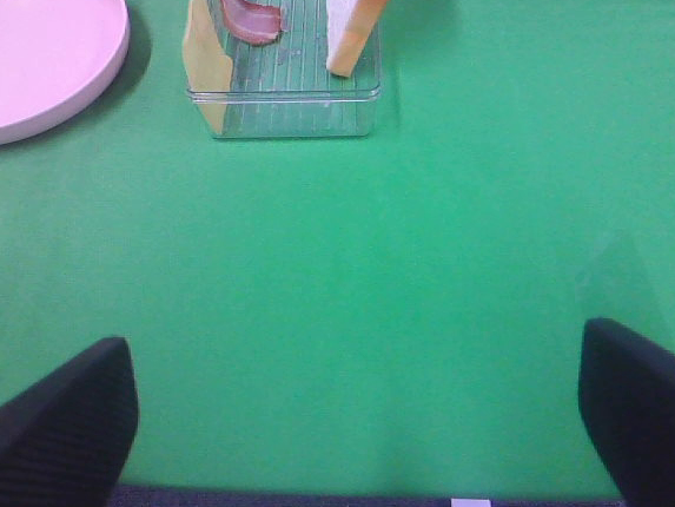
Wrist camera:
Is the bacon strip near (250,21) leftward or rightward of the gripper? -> Left, I think.
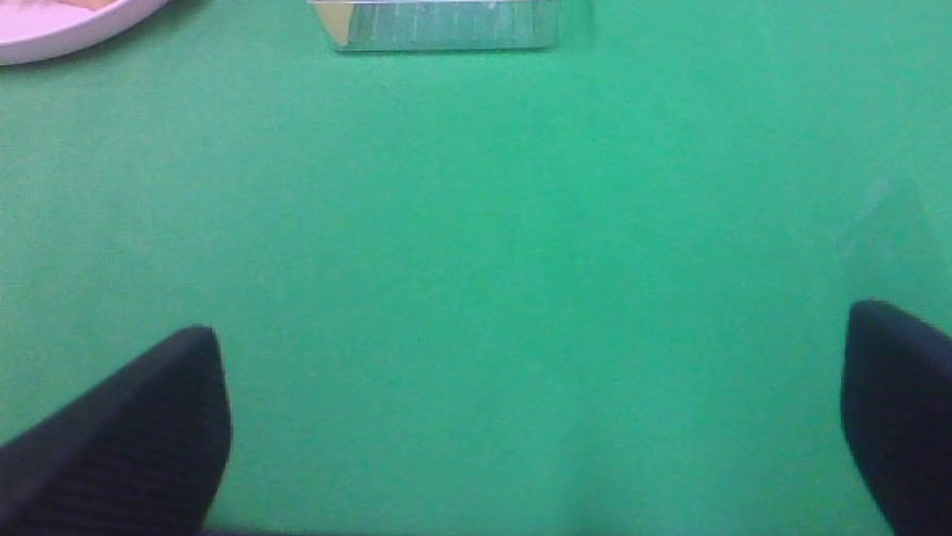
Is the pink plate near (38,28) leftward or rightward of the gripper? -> Left, I think.
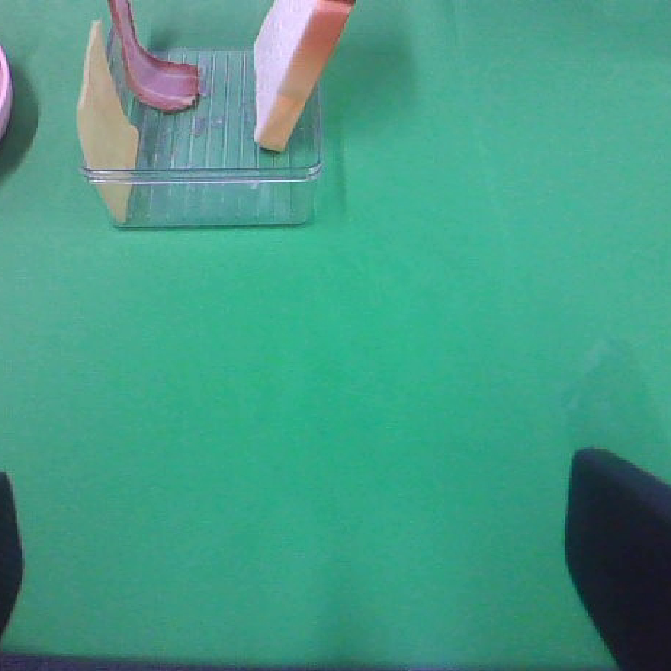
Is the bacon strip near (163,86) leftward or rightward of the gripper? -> Left, I think.
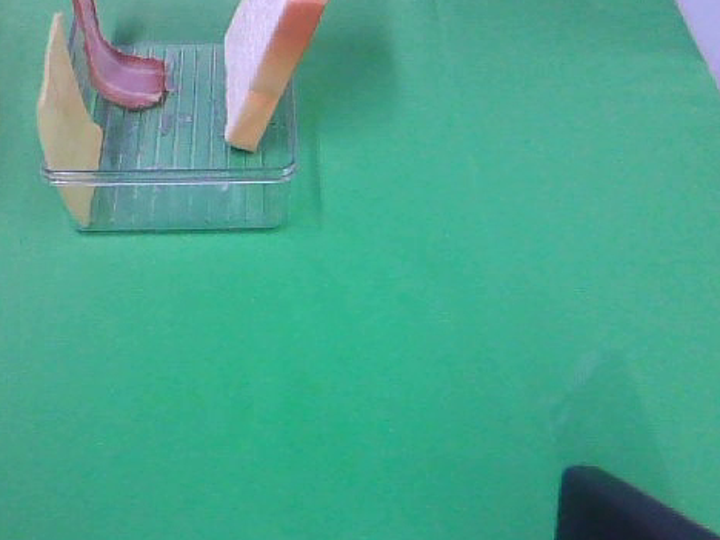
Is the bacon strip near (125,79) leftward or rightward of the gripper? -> Left, I think.
